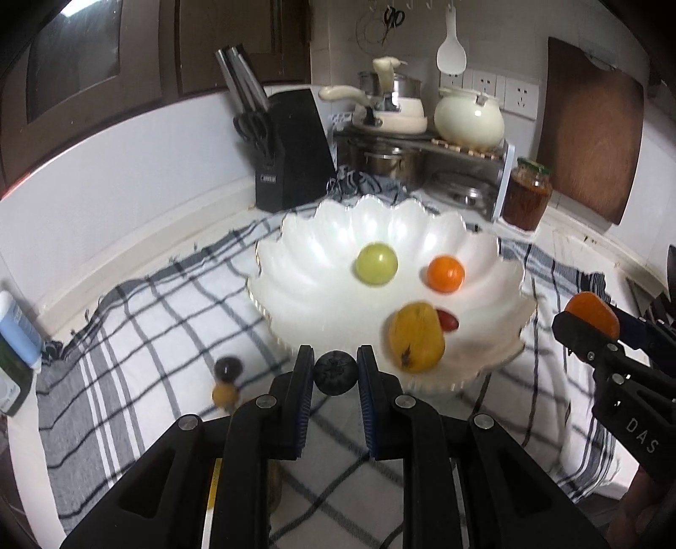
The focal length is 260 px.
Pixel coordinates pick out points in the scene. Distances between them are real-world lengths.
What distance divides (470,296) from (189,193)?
0.480 meters

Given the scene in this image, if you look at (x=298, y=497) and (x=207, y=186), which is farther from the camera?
(x=207, y=186)

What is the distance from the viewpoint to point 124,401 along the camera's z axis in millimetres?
186

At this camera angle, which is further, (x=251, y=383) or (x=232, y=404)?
(x=251, y=383)

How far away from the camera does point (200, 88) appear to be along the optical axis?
0.348 meters

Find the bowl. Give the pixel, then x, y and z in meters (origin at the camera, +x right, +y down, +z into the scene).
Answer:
[320, 262], at (-0.017, -0.030, 0.320)

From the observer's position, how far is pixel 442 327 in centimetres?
23.6

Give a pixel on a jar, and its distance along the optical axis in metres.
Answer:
(525, 199), 0.390 metres

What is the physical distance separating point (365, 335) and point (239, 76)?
0.402 m

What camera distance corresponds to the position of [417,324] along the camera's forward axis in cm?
21.2

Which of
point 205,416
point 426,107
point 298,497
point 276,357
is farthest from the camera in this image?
point 426,107

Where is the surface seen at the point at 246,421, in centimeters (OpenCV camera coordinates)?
(-2.5, 3.8, 6.4)

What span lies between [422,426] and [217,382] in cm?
21.2

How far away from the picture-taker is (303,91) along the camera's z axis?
35.3 centimetres

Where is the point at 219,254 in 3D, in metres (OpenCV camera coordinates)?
(-0.175, -0.048, 0.365)

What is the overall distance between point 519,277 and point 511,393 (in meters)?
0.121

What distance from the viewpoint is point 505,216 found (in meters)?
0.453

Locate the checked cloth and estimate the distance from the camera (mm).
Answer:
[139,321], 267 mm

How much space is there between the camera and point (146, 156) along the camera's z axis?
11.82 inches

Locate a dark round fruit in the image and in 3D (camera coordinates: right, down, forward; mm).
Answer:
(228, 368), at (-94, 72, 207)

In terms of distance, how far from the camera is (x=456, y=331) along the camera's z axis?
0.807 feet

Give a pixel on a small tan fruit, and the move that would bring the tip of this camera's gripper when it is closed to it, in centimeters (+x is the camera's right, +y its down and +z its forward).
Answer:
[225, 395], offset (-9.1, 5.6, 6.0)

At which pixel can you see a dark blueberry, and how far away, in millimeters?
(334,373), 117 millimeters
